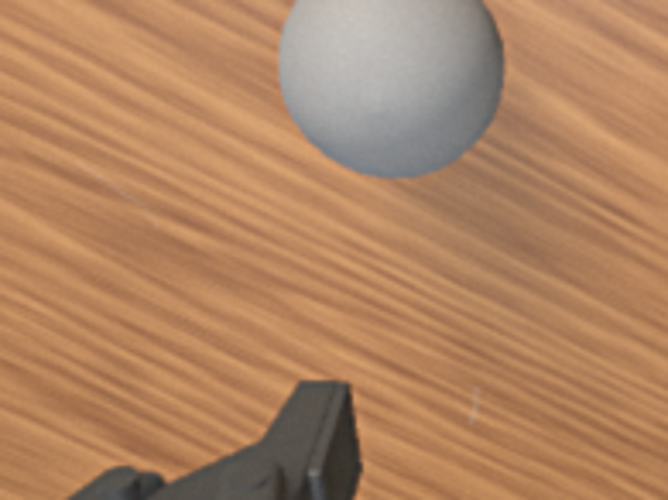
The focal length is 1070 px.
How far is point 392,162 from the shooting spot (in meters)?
0.198

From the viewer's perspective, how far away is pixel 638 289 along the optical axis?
24.3 centimetres

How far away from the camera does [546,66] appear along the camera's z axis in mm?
223

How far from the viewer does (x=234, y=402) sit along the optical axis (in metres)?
0.279

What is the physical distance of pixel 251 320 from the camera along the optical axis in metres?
0.267

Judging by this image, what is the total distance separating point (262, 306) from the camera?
26.4 cm
